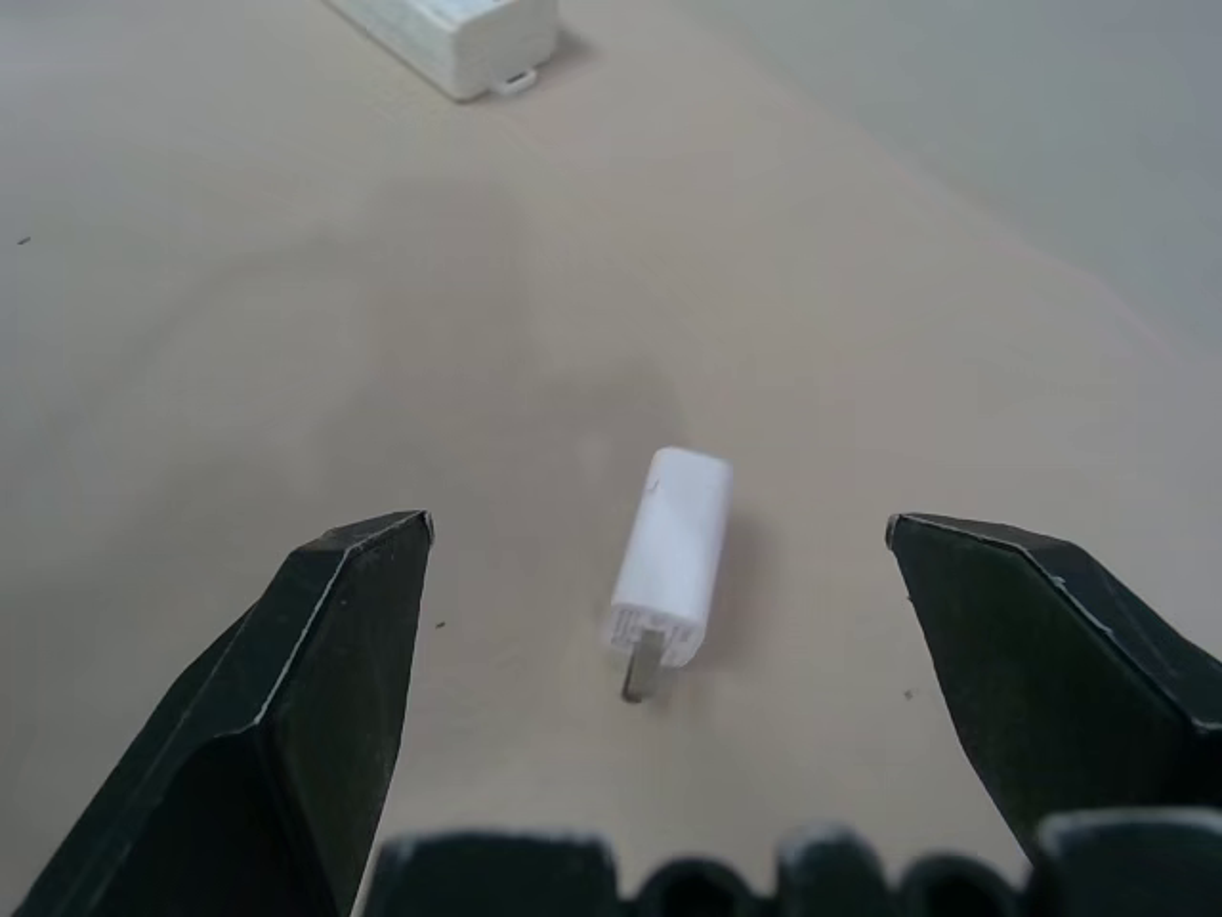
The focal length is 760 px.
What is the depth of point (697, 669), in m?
0.189
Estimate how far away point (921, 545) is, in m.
0.096
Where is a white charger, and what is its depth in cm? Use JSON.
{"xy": [655, 621], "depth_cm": 17.3}
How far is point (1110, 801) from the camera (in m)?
0.063
